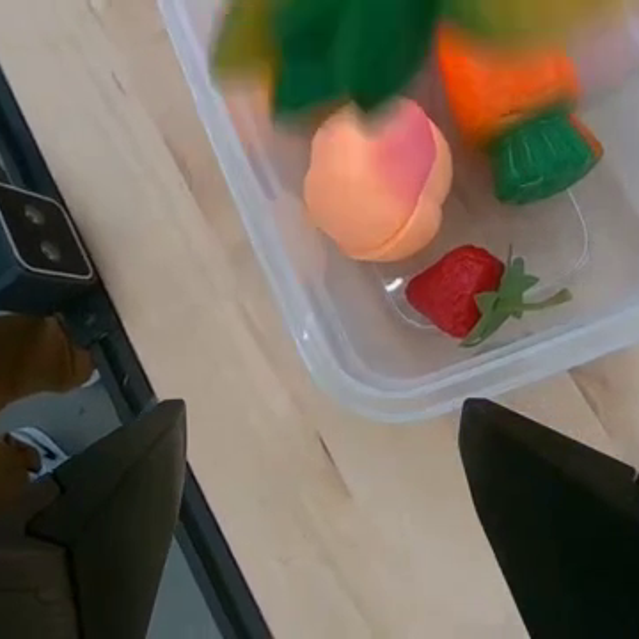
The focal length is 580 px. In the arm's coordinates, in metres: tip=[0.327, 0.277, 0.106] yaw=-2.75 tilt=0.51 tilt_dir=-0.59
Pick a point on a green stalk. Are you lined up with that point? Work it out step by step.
Green stalk: pixel (497, 306)
Going straight down, the gripper lands at: (370, 402)
Error right in the picture ≈ 0.036 m
Error up in the picture ≈ 0.029 m
Picture right, in the arm's axes = (cos(yaw), sin(yaw)) = (cos(-2.75), sin(-2.75)) = (-0.924, -0.382)
Picture up, in the arm's axes = (-sin(yaw), cos(yaw)) = (0.382, -0.924)
Move = error right × picture right + error up × picture up = 0.036 × (-0.924, -0.382) + 0.029 × (0.382, -0.924) = (-0.022, -0.041) m
Target = tip + move = (0.327, 0.277) + (-0.022, -0.041) = (0.305, 0.236) m
Distance to move = √((-0.022)² + (-0.041)²) = 0.047 m
Lined up (within 0.02 m)? 0.047 ≥ 0.02, so no
